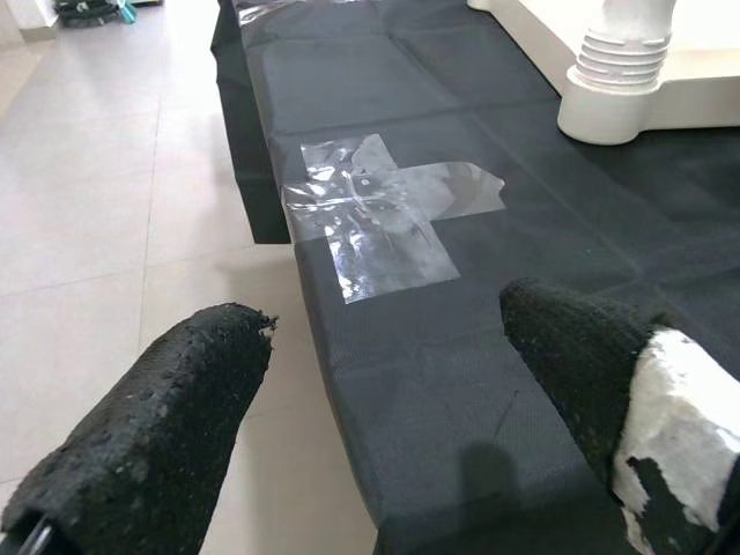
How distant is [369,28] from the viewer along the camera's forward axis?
0.48 metres

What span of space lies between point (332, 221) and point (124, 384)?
0.19 metres

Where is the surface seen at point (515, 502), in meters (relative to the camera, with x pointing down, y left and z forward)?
(0.075, -0.047, 0.157)

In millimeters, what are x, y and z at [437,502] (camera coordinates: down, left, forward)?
(74, -21, 156)

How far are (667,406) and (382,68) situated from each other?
1.297 feet

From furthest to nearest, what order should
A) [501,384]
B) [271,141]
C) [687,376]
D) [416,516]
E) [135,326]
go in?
[135,326]
[271,141]
[501,384]
[416,516]
[687,376]

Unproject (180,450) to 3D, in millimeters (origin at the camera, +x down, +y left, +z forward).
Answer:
(25, 28, 67)

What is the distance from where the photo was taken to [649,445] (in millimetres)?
64

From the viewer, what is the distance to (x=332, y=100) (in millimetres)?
356

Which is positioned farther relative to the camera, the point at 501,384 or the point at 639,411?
the point at 501,384

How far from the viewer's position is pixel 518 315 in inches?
3.89

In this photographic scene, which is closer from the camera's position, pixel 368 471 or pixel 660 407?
pixel 660 407

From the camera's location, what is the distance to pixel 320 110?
34.4 cm

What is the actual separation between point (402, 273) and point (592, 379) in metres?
0.15

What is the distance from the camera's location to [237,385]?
0.291ft

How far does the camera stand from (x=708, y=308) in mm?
211

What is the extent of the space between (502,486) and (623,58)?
250 mm

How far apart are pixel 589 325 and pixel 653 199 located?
9.28 inches

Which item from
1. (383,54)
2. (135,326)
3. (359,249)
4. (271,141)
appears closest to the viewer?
(359,249)

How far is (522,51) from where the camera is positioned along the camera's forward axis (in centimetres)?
43.3

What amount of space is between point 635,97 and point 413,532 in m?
0.27

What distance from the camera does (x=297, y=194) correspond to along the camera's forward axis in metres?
0.27

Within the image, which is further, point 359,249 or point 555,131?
point 555,131
